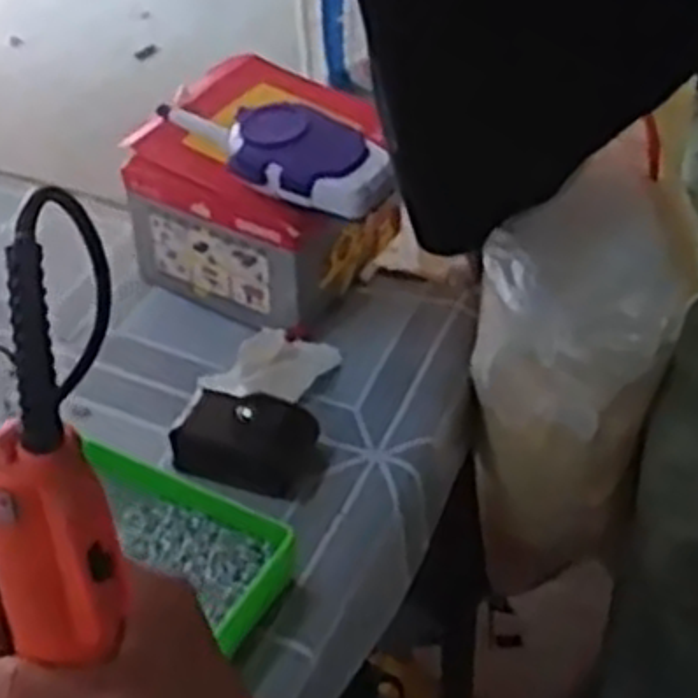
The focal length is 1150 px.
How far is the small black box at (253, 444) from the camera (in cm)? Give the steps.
Endpoints: (175, 427), (314, 466)
Physical span: about 8.6 cm
Span in the image = sqrt((314 - 175)^2 + (466 - 427)^2) = 144 px
Distance from the camera = focal length * physical span / span in the image = 1150 * 8.6 / 144 = 68.7 cm
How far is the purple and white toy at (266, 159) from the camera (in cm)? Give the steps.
Endpoints: (161, 104), (395, 192)
Physical span: about 15.9 cm
Span in the image = sqrt((395 - 161)^2 + (192 - 104)^2) = 250 px
Distance from the camera = focal length * physical span / span in the image = 1150 * 15.9 / 250 = 73.1 cm
